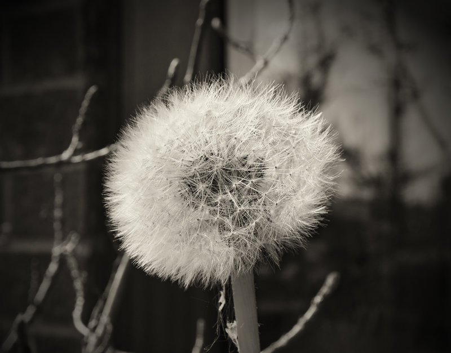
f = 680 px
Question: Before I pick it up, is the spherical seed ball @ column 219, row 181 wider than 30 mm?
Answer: Yes

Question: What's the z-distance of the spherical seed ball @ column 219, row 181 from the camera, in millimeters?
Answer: 133 mm or so.

